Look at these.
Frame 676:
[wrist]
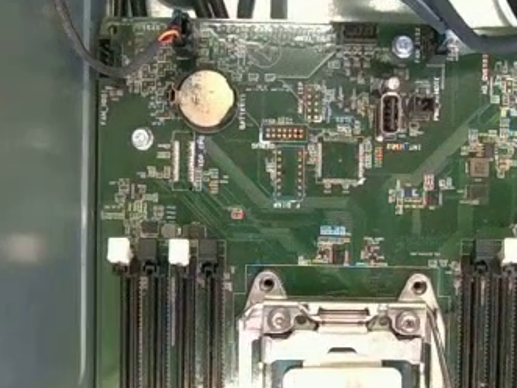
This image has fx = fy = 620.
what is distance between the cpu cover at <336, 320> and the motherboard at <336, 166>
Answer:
About 5.6 centimeters.
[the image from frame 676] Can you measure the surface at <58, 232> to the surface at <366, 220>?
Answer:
Roughly 10.5 centimeters.
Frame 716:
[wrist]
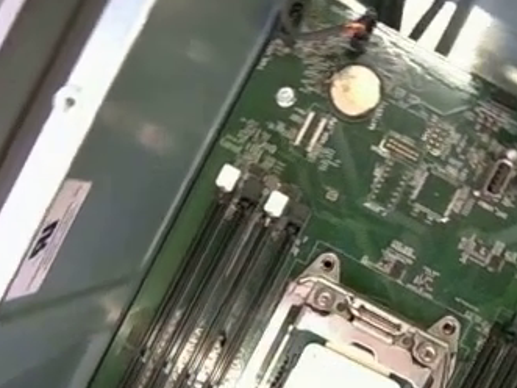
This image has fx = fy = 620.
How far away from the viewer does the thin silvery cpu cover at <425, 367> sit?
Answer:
Depth: 23.8 centimeters.
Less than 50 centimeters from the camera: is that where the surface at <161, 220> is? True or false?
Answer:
True
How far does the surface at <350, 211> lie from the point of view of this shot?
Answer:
About 25.0 centimeters from the camera.
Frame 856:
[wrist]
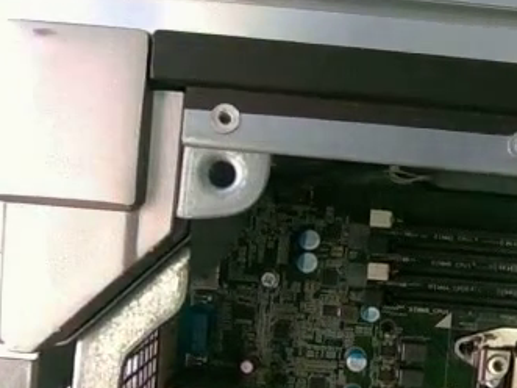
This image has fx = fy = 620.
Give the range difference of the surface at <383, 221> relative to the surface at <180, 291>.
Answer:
It's 11.1 centimeters deeper.
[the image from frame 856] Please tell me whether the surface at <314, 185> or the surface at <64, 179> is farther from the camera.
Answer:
The surface at <314, 185>, it's more distant.
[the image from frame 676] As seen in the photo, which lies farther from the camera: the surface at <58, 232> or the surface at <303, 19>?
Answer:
The surface at <303, 19> is the farther one.
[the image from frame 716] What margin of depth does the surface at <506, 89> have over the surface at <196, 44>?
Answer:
8.4 centimeters behind.
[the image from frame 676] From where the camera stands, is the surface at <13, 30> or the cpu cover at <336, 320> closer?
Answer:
The surface at <13, 30> is closer.
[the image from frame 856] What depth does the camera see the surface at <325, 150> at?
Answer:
That's 10.4 centimeters.
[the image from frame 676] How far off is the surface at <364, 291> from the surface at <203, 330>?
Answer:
approx 6.1 centimeters
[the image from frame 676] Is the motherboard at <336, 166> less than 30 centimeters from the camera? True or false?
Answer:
True
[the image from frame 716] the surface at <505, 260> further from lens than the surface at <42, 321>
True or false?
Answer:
True
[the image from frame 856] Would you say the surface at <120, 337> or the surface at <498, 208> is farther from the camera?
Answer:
The surface at <498, 208> is the farther one.
